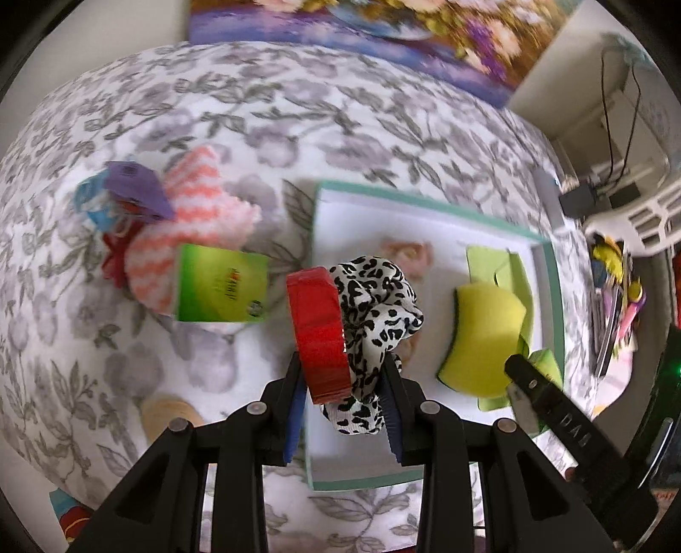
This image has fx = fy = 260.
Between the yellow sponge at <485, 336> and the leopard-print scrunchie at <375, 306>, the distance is 5.2 inches.
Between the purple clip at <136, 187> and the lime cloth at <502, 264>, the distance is 13.3 inches.
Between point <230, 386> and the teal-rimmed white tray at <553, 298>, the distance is 14.2 inches.
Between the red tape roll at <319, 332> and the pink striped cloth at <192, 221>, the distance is 5.3 inches.
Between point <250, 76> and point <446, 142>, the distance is 10.7 inches.
